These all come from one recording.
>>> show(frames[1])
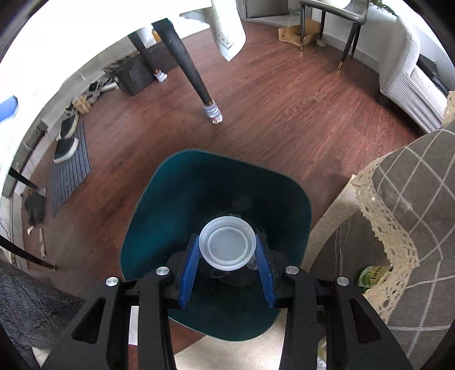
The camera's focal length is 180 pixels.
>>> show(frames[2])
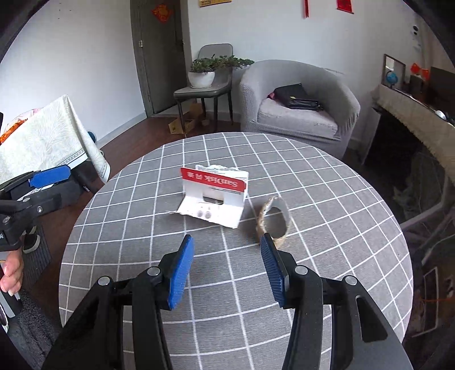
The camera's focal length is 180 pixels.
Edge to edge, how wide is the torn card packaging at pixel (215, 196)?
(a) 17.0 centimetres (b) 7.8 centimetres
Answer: (b) 7.8 centimetres
